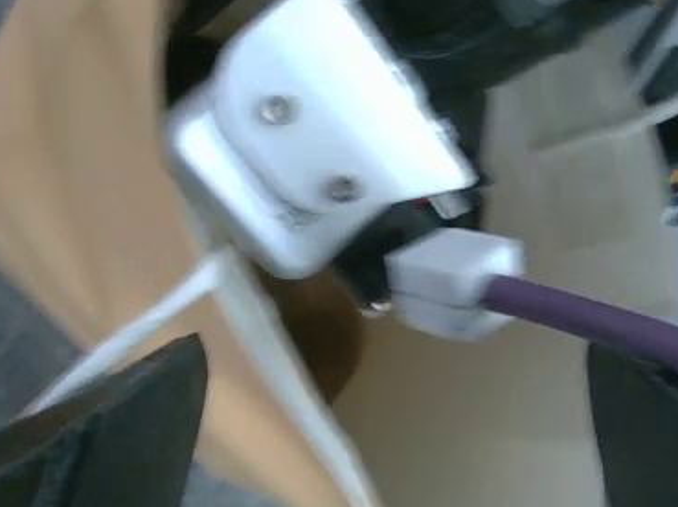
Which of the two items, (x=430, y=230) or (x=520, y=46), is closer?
(x=430, y=230)

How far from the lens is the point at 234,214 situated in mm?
142

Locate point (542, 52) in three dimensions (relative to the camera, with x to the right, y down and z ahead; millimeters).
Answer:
(56, -55, 193)

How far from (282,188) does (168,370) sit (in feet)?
0.13

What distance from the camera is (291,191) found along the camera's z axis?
14.1 centimetres

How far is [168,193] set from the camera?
0.15 meters

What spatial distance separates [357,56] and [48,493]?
3.67 inches

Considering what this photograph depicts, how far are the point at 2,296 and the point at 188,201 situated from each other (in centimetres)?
26.7

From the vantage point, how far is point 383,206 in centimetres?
14.9

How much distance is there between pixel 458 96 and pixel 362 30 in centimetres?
7.0

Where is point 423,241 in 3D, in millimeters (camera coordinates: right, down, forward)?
(18, -2, 149)

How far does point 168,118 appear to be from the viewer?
0.15m

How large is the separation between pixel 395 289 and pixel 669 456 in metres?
0.06

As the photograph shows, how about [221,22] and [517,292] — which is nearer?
[517,292]

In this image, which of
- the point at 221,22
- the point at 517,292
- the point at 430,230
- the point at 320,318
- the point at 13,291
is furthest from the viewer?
the point at 320,318

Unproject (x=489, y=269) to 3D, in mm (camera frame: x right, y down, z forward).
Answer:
(28, 3, 133)

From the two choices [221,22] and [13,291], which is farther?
[13,291]

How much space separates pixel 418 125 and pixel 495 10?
0.06 metres

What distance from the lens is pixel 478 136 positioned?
211 millimetres

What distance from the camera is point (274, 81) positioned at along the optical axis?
13.6cm

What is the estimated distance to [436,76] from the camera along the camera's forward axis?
0.20 meters

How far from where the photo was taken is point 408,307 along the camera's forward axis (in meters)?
0.14

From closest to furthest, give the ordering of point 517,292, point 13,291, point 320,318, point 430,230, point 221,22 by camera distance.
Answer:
point 517,292, point 430,230, point 221,22, point 13,291, point 320,318
